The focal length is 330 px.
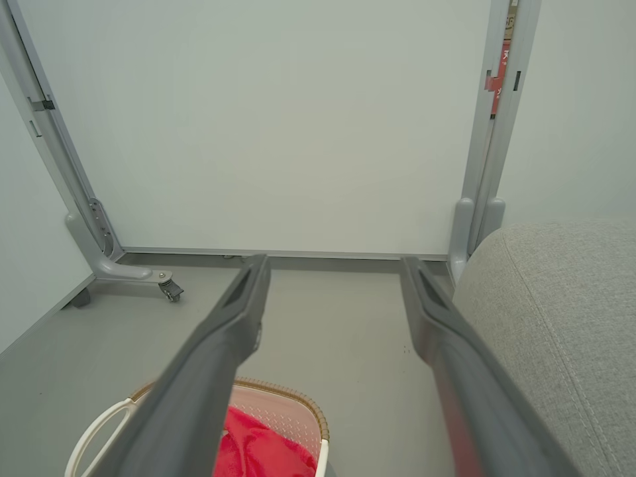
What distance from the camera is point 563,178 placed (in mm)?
680

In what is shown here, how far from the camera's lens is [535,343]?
0.960 ft

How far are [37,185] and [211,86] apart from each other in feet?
1.429

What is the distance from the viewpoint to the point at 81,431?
57.9cm

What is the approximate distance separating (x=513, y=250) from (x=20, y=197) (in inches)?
35.64

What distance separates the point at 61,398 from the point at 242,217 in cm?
53.8

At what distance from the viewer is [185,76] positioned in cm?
69.0

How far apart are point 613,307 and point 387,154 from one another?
20.19 inches

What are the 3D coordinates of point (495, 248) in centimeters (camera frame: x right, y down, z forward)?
(23.7, 1.3, 42.9)

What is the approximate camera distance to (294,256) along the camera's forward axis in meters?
0.891

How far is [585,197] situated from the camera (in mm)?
692

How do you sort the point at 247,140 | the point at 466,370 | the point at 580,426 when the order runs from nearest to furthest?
the point at 466,370, the point at 580,426, the point at 247,140

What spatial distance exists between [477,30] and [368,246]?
50.4cm

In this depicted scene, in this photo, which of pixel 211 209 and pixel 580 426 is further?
pixel 211 209

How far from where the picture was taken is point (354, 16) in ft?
1.946

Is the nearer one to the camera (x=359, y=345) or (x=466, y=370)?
(x=466, y=370)

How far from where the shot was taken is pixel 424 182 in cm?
73.3

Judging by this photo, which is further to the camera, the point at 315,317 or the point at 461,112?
the point at 315,317

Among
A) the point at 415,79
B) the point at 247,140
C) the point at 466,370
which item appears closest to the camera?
the point at 466,370

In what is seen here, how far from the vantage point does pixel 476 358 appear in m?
0.070

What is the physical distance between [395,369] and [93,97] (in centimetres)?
89.6

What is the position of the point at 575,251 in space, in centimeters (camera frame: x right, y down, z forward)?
(28.7, 1.5, 35.3)

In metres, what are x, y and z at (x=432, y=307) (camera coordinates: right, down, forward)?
(0.030, 0.018, 0.085)
